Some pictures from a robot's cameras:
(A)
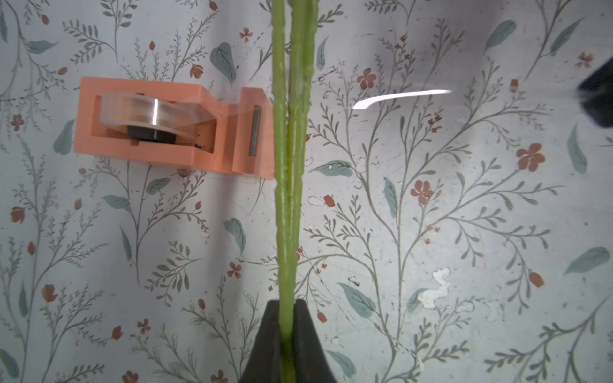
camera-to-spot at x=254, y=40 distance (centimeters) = 17.1
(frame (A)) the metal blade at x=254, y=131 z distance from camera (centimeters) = 13.1
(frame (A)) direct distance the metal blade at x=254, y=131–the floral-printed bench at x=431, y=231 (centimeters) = 13.8
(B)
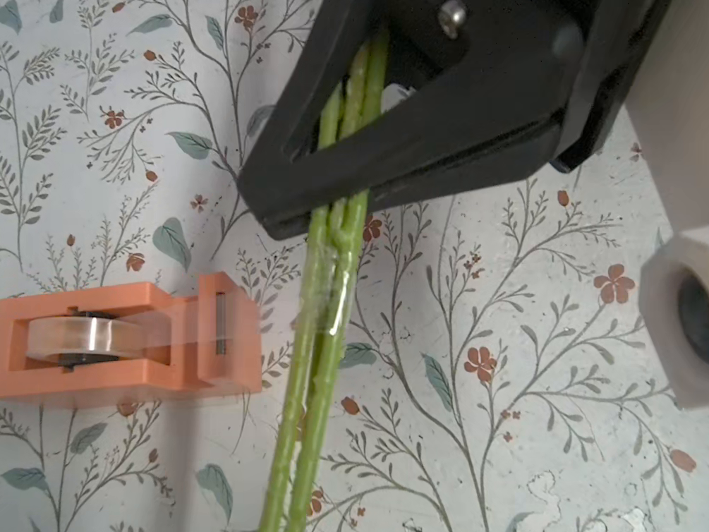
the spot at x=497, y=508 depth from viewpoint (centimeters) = 20.9
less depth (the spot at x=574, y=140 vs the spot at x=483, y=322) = spot at x=574, y=140
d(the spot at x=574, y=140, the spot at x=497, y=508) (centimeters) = 15.9
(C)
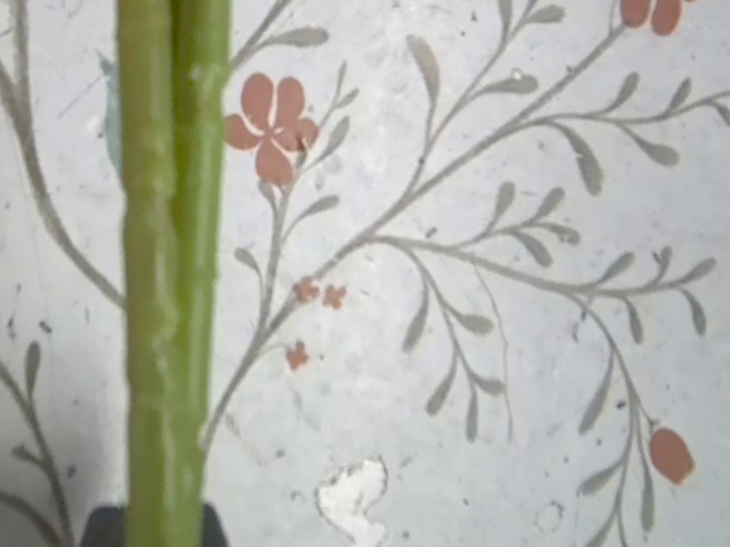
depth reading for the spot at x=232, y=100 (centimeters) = 10.9
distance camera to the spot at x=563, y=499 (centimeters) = 14.6
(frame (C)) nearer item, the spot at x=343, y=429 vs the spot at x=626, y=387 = spot at x=343, y=429
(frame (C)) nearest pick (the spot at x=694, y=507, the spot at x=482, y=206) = spot at x=482, y=206
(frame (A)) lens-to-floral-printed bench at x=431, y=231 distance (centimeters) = 15.2
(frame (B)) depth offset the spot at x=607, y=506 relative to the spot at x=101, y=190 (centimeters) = -8.2
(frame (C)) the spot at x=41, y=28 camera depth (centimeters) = 9.5
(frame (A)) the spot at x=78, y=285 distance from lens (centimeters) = 19.0
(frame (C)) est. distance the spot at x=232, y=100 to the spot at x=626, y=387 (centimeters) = 8.3
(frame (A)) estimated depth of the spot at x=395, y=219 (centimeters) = 15.6
